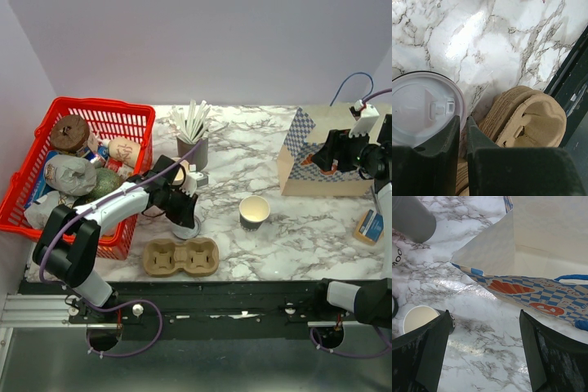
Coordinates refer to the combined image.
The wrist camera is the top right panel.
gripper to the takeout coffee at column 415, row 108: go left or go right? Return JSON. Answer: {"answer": "left"}
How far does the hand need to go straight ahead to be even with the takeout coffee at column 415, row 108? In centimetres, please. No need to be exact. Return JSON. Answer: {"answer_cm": 3}
